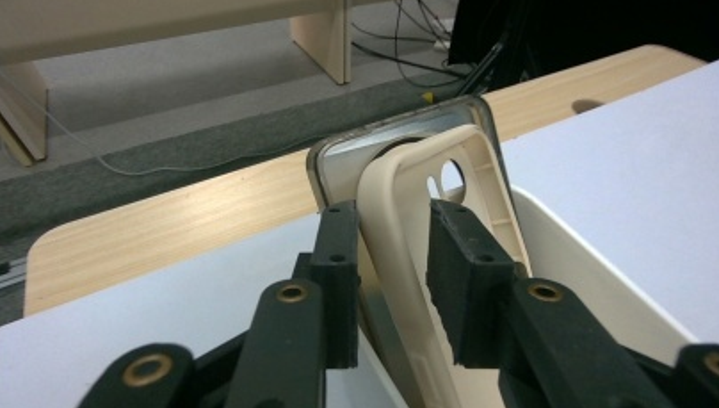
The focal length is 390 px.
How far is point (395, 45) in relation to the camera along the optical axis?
6.548 feet

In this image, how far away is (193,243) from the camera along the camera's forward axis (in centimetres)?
29.5

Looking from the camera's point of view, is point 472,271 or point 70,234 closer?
point 472,271

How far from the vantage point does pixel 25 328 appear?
0.223 meters

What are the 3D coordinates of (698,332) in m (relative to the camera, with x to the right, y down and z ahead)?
(0.205, 0.078, 0.230)

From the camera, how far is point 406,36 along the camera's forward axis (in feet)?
6.717

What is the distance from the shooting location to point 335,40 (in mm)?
1616

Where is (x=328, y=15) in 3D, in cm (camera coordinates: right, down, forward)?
(-12.7, -77.5, 158.5)

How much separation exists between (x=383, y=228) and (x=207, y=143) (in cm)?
146.7

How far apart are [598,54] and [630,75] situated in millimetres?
827

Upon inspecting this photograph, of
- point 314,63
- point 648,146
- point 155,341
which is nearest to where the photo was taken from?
point 155,341

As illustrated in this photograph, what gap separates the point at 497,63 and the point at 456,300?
1.519 meters

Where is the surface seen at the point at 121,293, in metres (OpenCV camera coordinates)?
(-0.148, 0.056, 0.241)

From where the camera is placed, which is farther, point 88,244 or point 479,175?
point 88,244

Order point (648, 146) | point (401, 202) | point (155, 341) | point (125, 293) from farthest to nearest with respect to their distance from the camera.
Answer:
point (648, 146)
point (125, 293)
point (155, 341)
point (401, 202)

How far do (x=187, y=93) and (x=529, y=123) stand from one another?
161.2 cm

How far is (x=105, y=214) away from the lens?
31.3 centimetres

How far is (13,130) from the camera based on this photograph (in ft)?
4.180

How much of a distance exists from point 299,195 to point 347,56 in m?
1.442

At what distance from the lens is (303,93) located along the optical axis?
168.0 cm

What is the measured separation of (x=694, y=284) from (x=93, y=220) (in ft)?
1.451

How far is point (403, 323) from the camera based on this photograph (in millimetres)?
103

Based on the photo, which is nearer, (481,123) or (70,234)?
(481,123)
